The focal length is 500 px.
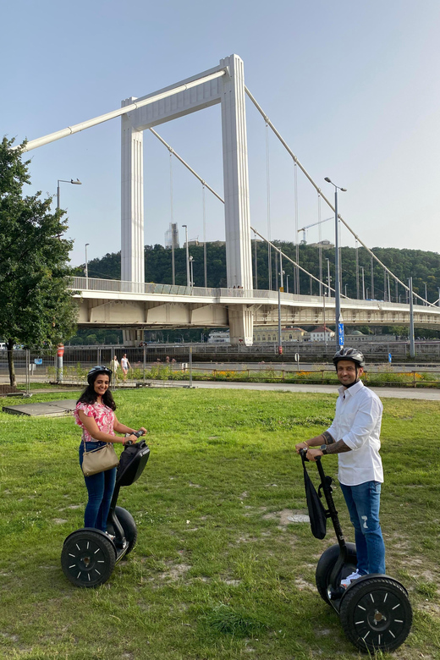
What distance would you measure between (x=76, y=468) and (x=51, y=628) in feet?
13.7

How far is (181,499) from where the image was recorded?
18.7 feet

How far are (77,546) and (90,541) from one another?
0.35 ft

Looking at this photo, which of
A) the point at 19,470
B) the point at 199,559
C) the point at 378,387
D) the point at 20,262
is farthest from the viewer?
the point at 378,387

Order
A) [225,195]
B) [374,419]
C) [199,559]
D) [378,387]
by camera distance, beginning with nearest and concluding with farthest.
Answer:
[374,419], [199,559], [378,387], [225,195]

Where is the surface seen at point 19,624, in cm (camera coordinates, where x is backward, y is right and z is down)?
(-317, -128, 188)

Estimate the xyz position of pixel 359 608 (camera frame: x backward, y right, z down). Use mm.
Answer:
(-2914, 817, 1637)

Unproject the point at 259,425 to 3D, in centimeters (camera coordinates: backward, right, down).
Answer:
(-1098, 87, 211)

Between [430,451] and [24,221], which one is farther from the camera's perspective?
[24,221]

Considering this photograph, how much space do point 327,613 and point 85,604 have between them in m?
1.66

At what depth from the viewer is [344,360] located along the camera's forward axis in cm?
320

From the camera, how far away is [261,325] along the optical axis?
49.1 meters

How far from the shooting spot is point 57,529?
15.7 ft

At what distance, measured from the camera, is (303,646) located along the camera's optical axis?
115 inches

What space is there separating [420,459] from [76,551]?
220 inches

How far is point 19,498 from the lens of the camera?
5.82m

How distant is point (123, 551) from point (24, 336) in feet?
47.2

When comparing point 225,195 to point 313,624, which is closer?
point 313,624

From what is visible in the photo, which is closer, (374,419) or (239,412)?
(374,419)

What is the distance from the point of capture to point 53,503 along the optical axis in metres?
5.58

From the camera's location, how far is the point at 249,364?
107 ft

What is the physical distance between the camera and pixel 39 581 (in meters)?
3.80

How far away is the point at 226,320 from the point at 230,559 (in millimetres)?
38854
